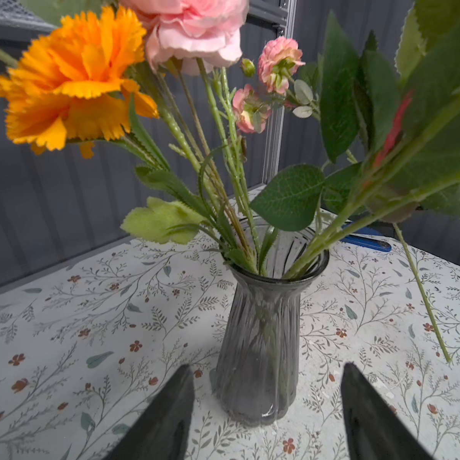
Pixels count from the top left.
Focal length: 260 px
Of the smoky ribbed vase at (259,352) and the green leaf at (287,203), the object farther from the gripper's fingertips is the smoky ribbed vase.
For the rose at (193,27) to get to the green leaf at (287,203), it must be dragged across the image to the right.
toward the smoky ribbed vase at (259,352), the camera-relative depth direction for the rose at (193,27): farther
